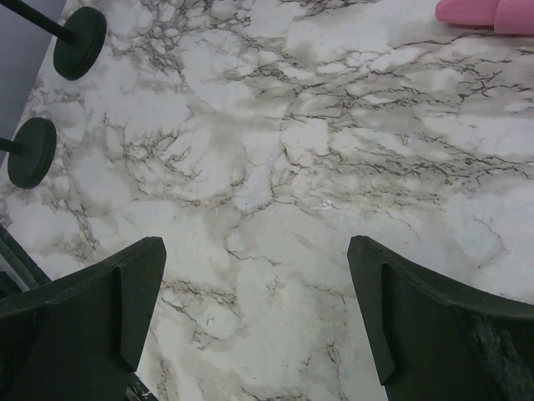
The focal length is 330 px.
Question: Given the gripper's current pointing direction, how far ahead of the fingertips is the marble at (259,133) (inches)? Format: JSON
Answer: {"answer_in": 5.9}

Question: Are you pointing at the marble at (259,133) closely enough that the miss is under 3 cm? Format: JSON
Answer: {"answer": false}

